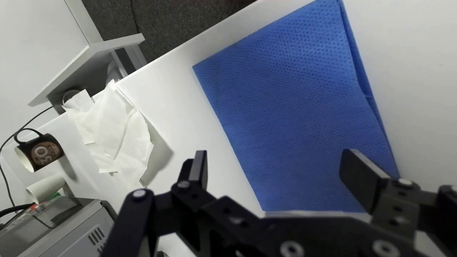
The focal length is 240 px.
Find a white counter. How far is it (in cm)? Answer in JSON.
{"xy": [168, 96], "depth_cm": 39.7}
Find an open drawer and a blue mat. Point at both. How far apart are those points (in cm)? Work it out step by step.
Open drawer: at (85, 66), depth ~ 66.4 cm
Blue mat: at (286, 107), depth ~ 29.2 cm
Gap in the image plane ~ 47.3 cm
Depth gap = 66.4 - 29.2 = 37.2 cm
Total distance = sqrt(gap in the image plane**2 + depth gap**2) = sqrt(47.3**2 + 37.2**2) = 60.2 cm
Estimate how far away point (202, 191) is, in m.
0.110
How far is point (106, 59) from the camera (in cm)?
69.2
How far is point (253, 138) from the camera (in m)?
0.334
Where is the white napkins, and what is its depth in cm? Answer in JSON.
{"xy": [114, 132], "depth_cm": 51.8}
